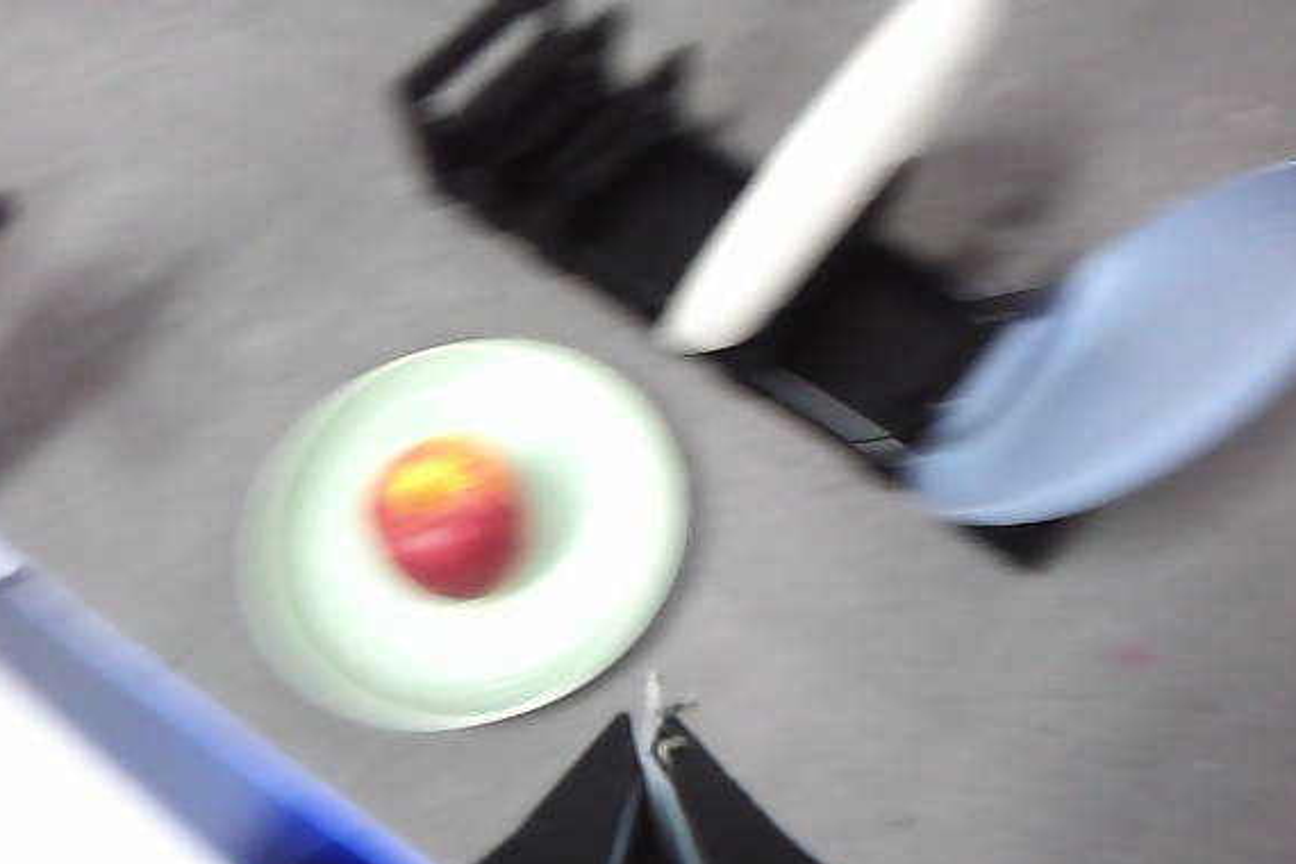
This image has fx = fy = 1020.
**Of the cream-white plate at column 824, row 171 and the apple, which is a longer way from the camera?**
the apple

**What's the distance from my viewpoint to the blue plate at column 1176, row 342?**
43.7 centimeters

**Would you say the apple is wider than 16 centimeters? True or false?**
false

